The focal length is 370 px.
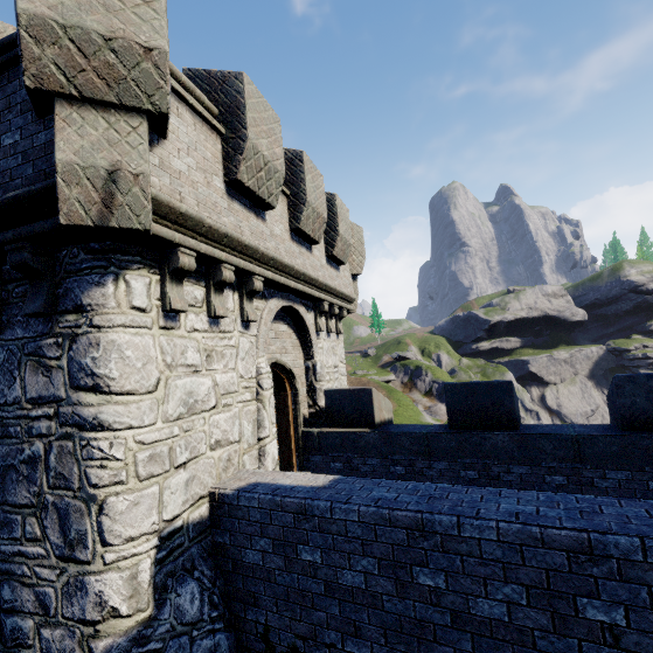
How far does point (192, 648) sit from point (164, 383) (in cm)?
318

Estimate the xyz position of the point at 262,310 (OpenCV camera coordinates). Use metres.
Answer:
(-1.36, -0.34, 7.83)

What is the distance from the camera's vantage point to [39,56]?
12.2ft

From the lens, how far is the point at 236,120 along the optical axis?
6016 millimetres

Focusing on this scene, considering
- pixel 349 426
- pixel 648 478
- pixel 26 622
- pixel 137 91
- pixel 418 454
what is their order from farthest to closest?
1. pixel 349 426
2. pixel 418 454
3. pixel 648 478
4. pixel 26 622
5. pixel 137 91

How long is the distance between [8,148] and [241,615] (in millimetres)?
6640

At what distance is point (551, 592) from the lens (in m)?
3.49

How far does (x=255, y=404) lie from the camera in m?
7.13

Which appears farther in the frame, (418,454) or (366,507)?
(418,454)

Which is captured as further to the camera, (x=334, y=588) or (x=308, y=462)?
(x=308, y=462)

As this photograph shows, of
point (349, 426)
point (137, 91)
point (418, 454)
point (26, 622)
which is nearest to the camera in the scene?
point (137, 91)

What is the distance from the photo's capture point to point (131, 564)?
4.29 m

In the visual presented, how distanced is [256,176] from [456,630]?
6698mm

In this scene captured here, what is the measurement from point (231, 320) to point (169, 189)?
2.55 metres

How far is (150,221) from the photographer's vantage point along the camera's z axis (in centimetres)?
430

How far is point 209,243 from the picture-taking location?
568 cm

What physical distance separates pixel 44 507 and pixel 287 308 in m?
6.05

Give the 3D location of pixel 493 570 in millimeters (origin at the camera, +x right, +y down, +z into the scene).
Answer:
(1647, 2413, 3724)

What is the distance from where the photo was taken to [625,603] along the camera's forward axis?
3.23 m

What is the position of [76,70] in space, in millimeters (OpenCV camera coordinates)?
(-2612, -2668, 3862)

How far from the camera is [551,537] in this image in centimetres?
350

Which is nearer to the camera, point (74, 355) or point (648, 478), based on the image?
point (74, 355)

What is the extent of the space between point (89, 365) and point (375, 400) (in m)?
6.21
